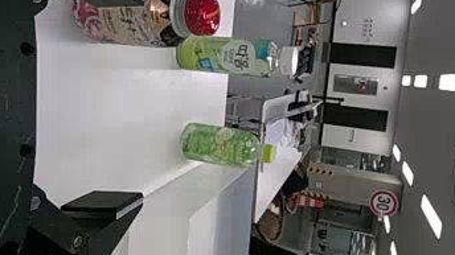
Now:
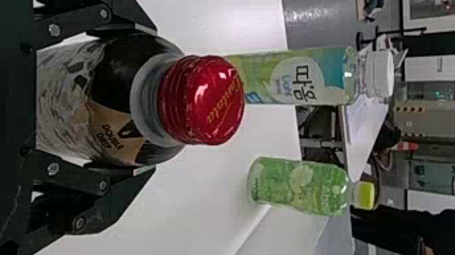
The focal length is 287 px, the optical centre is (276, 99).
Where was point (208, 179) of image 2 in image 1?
[157, 115]
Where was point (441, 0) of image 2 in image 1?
[358, 80]
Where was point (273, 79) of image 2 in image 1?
[223, 51]
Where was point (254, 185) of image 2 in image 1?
[186, 139]
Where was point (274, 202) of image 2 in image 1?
[200, 153]
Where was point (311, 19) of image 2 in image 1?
hidden
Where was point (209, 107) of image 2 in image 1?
[210, 9]
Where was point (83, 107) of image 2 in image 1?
out of view
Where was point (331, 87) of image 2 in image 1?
[259, 60]
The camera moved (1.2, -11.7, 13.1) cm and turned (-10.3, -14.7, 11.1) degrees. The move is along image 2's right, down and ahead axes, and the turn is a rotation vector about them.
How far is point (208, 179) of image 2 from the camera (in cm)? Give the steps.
Same point in image 1: (157, 115)
Lens distortion: small
Corrected for the turn = (157, 115) rotated by (10.3, 14.7, -11.1) degrees = (236, 78)
Shift in y = 78 - 179 = -101 px
Pixels from centre = 78 - 99 = -21 px
Depth = (focal length * move down - pixels from centre * move ahead) / shift = (287 * (-11.7) - (-21) * 13.1) / (-101) = (-3357.9 - (-275.1)) / (-101) = -3082.8 / (-101) = 30.5 cm
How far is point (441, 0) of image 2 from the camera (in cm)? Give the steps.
Same point in image 1: (358, 80)
Lens distortion: small
Corrected for the turn = (358, 80) rotated by (10.3, 14.7, -11.1) degrees = (439, -4)
Shift in y = -4 - 0 = -4 px, too small to triangulate
Depth ~ 741.4 cm
